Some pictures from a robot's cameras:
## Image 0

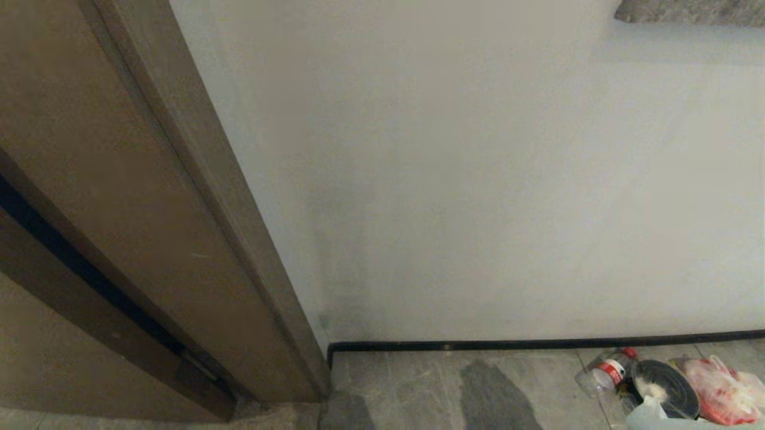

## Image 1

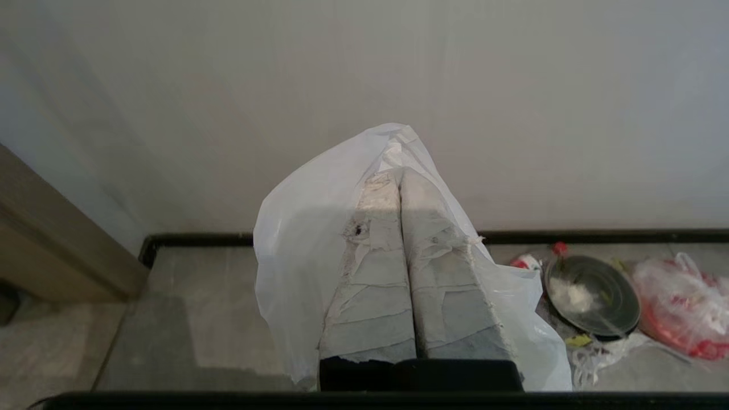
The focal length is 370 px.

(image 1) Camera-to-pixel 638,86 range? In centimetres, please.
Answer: 53.1 centimetres
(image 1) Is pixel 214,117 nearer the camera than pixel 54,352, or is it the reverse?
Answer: pixel 214,117
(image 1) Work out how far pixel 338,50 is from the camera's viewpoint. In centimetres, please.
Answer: 49.7 centimetres
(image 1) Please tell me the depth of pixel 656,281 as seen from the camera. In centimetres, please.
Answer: 71.7 centimetres
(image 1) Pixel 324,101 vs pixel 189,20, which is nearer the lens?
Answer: pixel 189,20
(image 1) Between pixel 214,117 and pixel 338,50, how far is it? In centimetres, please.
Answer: 23.6 centimetres
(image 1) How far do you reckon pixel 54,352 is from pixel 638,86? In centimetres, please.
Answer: 118.4 centimetres
